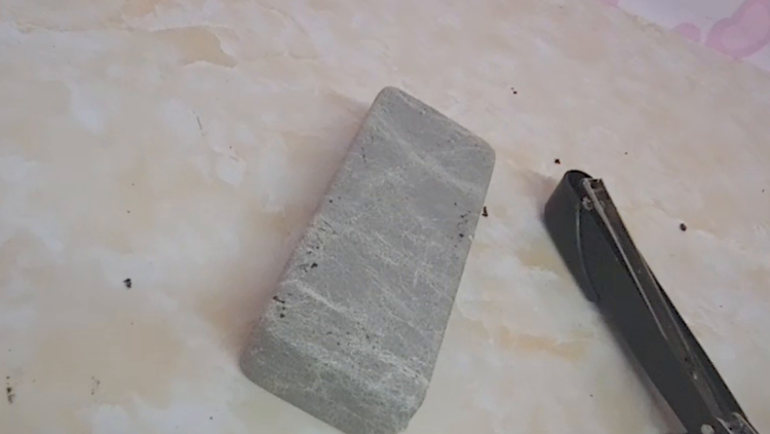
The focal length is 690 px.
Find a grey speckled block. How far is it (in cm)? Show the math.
Position in the image: (353, 323)
Opposite edges: (307, 228), (453, 302)
Apparent size = sqrt((453 - 307)^2 + (302 - 228)^2) = 164 px
Real size ≈ 6.4 cm
Distance from the camera = focal length * real size / apparent size = 690 * 6.4 / 164 = 26.9 cm
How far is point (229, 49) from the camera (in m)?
0.36
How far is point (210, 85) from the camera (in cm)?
34.1
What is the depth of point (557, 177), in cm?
40.9
